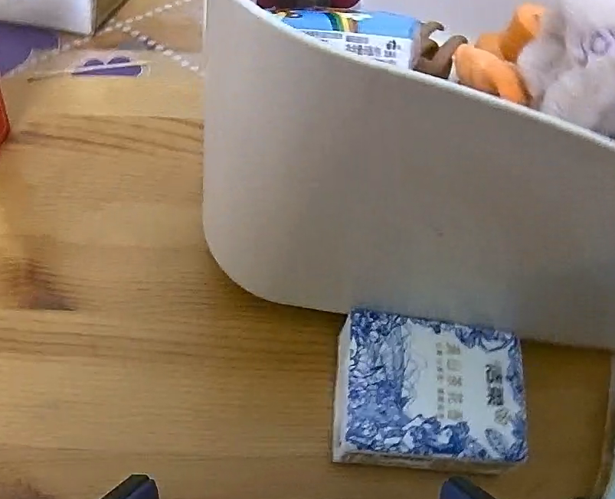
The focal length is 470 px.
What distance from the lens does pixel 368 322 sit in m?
0.147

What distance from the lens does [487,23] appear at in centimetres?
22.2

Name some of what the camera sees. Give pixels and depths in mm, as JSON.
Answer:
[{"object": "beige bin", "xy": [456, 215], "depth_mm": 112}, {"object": "blue-and-white tissue pack", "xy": [430, 399], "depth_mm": 136}]

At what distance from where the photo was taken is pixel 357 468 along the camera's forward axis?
13.3 cm

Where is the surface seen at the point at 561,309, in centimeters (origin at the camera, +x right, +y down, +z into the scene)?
(8.6, 1.6, 14.3)

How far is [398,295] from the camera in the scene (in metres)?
0.141

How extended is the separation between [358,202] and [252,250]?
38mm

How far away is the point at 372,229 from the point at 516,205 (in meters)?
0.037

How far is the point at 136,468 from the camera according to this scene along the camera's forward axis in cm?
11.9

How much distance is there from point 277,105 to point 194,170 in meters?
0.090

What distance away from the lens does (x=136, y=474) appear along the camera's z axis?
0.118 m

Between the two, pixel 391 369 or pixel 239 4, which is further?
pixel 391 369

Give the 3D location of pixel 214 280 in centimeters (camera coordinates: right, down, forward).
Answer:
(-3.2, 1.0, 15.8)

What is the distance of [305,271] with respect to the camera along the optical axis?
13.6cm

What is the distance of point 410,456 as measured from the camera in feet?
0.419

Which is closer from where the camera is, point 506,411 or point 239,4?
point 239,4

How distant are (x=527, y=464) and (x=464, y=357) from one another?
4.9 centimetres

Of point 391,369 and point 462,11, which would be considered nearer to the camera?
point 391,369
